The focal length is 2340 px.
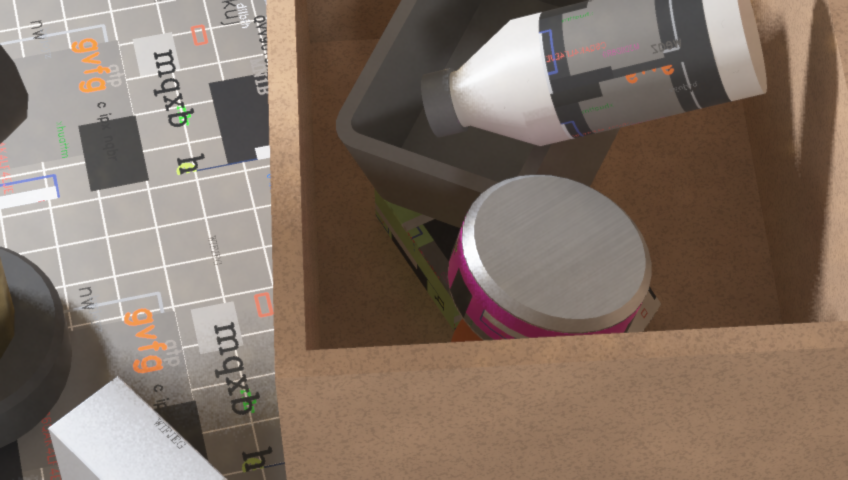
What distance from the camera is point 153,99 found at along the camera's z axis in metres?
1.293

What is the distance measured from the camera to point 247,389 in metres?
1.178

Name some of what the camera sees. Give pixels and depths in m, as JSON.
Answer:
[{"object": "can", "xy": [547, 262], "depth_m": 1.003}]

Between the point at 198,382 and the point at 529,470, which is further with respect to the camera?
the point at 198,382

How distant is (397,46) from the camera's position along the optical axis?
44.86 inches

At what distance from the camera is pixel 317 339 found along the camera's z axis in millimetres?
1120

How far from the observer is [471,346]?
925 mm

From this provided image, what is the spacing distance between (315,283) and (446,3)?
0.511 ft

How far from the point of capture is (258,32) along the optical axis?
1321 mm

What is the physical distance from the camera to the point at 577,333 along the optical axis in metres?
0.990

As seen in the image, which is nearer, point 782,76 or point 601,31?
point 601,31

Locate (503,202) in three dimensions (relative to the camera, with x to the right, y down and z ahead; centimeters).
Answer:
(3.5, -1.6, 101.8)

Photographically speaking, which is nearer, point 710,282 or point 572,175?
point 572,175

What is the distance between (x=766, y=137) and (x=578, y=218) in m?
0.222

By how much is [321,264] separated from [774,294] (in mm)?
235

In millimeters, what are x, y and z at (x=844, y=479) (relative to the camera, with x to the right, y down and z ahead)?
(181, 103, 1005)

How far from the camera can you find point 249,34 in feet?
4.332

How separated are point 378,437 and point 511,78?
0.183 m
